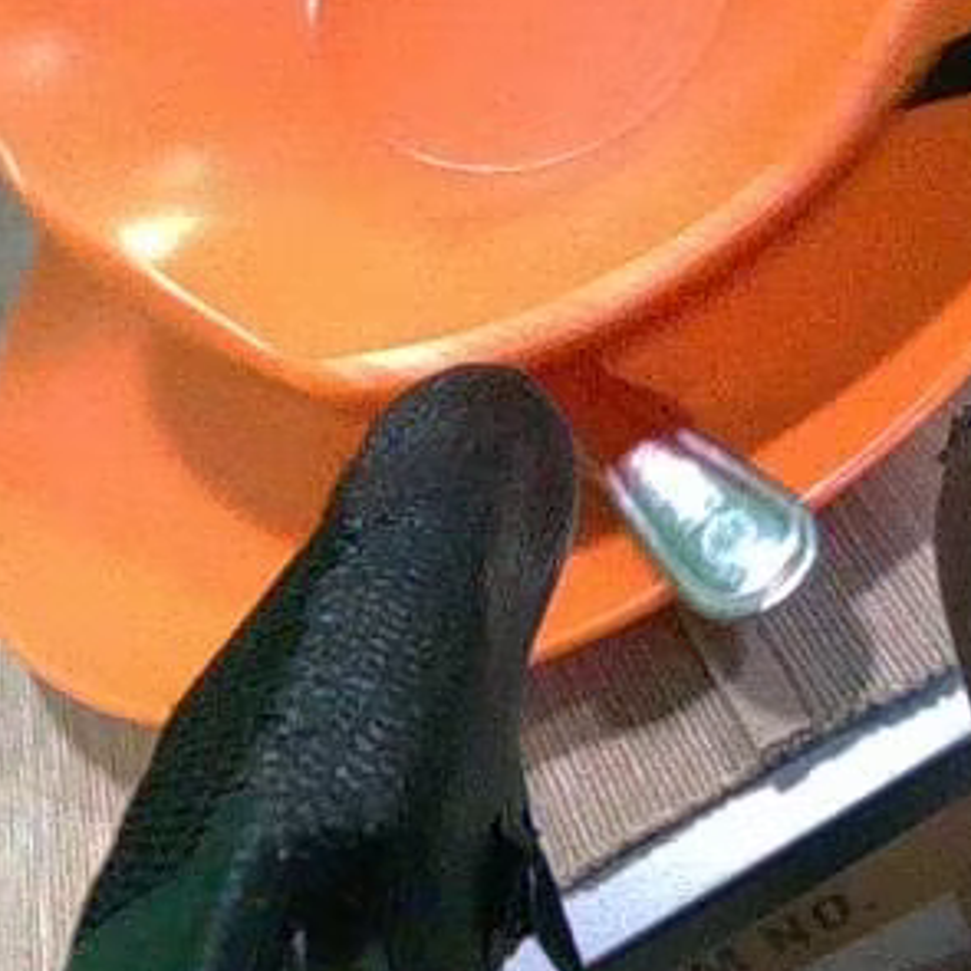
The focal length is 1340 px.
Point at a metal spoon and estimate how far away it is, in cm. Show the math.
Position in the image: (709, 521)
Endpoints: (639, 545), (716, 442)
Size in pixels = √((716 - 639)² + (545 - 442)²) = 129 px
Actual size ≈ 1.8 cm
Depth = focal length × actual size / size in pixels = 1340 × 1.8 / 129 = 18.7 cm
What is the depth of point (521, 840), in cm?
7.5
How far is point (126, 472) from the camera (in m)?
0.233
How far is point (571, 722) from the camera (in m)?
0.185
